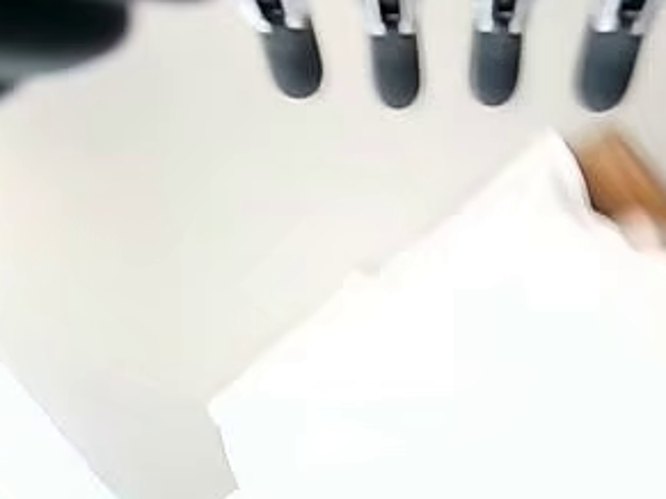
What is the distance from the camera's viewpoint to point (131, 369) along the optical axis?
198.1 centimetres

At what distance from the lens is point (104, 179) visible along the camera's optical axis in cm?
188.6

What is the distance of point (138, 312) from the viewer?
1.93 m

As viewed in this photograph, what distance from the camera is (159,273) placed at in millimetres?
1886

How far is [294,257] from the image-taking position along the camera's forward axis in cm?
171.9

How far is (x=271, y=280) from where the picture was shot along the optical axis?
5.771ft

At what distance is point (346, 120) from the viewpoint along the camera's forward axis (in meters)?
1.59

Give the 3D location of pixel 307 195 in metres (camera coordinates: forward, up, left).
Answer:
(1.672, 0.123, 0.057)

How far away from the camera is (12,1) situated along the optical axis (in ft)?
0.20

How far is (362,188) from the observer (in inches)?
63.20

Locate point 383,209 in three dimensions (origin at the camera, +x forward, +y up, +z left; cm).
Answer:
(159.3, 8.7, -11.2)
